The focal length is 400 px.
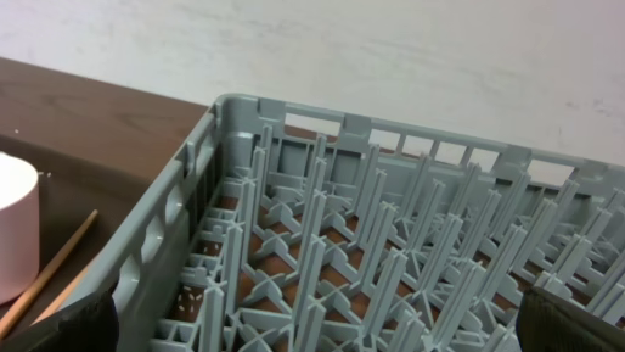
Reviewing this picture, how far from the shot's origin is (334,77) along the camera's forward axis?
1.901ft

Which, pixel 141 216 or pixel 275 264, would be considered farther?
pixel 275 264

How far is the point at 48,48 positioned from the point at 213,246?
0.525 m

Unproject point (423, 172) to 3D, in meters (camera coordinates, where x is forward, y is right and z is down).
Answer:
(0.435, 0.123, -0.004)

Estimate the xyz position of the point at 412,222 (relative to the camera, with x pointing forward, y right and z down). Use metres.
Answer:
(0.418, 0.107, 0.049)

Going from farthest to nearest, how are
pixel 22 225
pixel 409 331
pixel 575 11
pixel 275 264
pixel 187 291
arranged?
1. pixel 575 11
2. pixel 275 264
3. pixel 187 291
4. pixel 22 225
5. pixel 409 331

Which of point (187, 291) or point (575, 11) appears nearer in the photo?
point (187, 291)

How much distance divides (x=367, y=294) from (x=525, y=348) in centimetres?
25.1

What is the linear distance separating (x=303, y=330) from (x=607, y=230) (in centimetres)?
41.3

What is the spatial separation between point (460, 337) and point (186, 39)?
53.5cm

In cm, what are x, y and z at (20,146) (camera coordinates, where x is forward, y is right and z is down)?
(43.4, -32.1, -3.2)

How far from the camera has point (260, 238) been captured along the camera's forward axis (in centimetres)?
36.7

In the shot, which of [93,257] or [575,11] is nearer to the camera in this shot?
[93,257]

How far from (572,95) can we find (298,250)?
442 mm

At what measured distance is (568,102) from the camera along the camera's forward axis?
0.537 metres

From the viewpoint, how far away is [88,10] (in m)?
0.601

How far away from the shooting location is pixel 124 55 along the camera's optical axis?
2.042ft

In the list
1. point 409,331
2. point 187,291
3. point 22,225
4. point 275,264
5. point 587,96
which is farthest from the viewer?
point 587,96

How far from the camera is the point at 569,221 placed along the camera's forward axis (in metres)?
0.458

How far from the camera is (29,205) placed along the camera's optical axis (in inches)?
9.99

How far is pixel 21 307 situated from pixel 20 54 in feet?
1.850

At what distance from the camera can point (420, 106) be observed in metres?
0.576

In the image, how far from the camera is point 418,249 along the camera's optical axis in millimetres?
380
